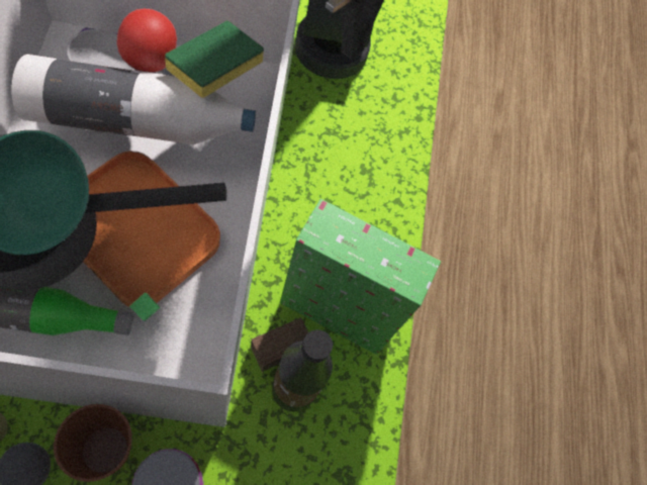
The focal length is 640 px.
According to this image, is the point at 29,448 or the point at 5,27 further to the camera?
the point at 5,27

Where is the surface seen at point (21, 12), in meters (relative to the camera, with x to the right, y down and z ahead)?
(-0.436, -0.333, 0.923)

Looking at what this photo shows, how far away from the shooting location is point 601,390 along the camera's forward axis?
168.6cm

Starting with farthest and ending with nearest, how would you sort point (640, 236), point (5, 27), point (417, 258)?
point (640, 236), point (5, 27), point (417, 258)

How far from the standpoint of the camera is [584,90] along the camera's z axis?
6.914 feet

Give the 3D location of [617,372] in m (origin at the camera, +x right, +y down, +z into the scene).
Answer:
(0.789, 0.349, 1.714)

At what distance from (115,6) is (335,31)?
0.343m

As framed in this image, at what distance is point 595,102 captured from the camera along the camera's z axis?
2.093 m

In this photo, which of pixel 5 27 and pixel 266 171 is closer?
pixel 266 171

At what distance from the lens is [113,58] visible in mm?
952

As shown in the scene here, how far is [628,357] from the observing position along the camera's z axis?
5.698ft

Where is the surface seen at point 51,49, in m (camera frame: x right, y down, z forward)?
(-0.433, -0.308, 1.015)

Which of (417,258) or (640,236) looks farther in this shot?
(640,236)

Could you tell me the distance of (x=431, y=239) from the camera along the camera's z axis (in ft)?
5.886

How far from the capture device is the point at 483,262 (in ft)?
5.873

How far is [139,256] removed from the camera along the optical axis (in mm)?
893

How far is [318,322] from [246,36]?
40.6cm

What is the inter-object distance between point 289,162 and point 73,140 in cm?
32.5

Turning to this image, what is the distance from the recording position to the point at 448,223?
1824 mm

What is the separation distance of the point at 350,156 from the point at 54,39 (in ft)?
1.673

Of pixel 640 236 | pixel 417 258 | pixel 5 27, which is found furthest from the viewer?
pixel 640 236

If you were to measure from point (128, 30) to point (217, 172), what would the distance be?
0.238 m

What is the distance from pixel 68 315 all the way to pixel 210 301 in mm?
185
